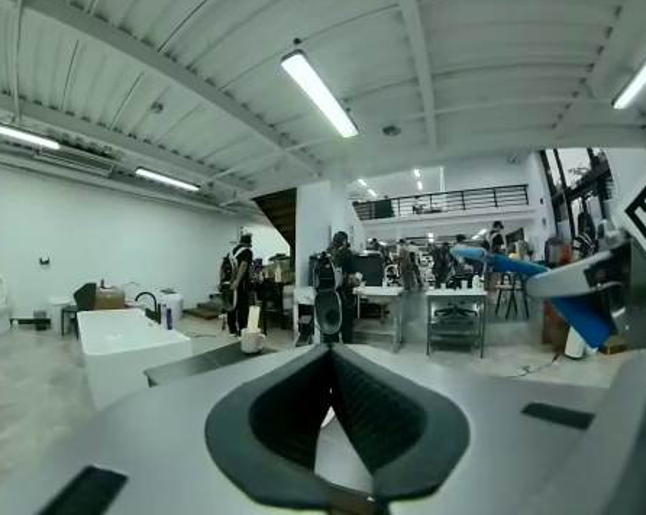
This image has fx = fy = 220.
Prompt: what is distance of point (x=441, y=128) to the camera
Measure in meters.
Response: The z-distance from the camera to point (x=441, y=128) is 2.383 m.

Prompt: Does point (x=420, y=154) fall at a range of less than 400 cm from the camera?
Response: Yes

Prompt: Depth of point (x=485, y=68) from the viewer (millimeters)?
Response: Point (x=485, y=68) has a depth from the camera of 1305 mm.

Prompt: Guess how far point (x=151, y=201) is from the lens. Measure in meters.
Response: From the lens, point (x=151, y=201) is about 3.713 m away.

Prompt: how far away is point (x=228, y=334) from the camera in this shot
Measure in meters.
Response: Seen from the camera, point (x=228, y=334) lies at a depth of 3.297 m.

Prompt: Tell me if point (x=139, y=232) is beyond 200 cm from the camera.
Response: Yes

